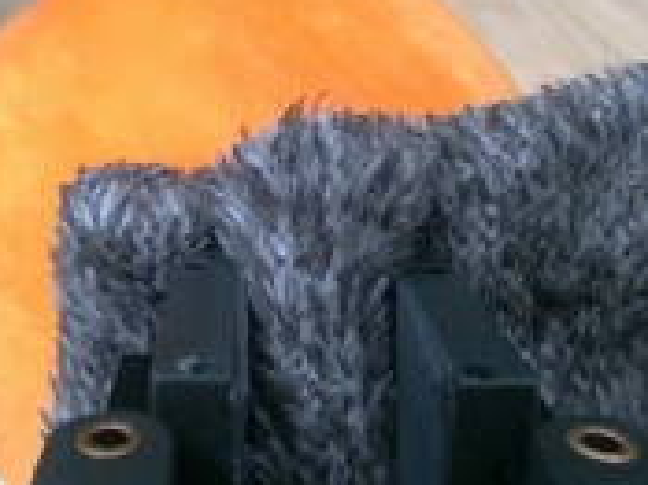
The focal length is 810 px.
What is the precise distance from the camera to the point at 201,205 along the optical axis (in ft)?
0.309

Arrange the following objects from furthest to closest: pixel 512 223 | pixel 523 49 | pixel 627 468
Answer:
pixel 523 49 > pixel 512 223 > pixel 627 468

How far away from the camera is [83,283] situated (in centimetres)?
9.4

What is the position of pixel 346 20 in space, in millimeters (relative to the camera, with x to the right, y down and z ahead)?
(4, -40, 146)

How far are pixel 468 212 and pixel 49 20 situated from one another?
0.090 m

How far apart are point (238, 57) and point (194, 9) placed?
0.012 m

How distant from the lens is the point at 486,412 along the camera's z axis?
67 millimetres

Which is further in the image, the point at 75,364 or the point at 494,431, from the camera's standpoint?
the point at 75,364

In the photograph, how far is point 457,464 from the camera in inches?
2.69

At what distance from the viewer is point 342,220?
8.6cm

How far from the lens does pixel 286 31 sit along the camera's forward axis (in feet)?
0.466

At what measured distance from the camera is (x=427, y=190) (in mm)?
92

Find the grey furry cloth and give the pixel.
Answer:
(557,235)

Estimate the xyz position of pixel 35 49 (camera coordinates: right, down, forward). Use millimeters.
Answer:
(-52, -35, 139)

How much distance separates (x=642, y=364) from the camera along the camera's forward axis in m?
0.097

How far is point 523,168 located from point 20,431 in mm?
94

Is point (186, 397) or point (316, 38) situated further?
point (316, 38)

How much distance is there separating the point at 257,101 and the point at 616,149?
6.3cm
